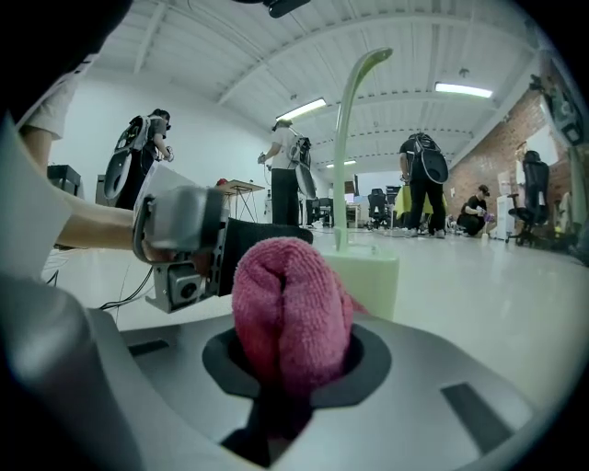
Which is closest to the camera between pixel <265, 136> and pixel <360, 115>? pixel <360, 115>
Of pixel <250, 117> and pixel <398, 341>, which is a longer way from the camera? pixel <250, 117>
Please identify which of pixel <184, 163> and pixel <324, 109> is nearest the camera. pixel <184, 163>
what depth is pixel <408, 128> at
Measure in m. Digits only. 2.71
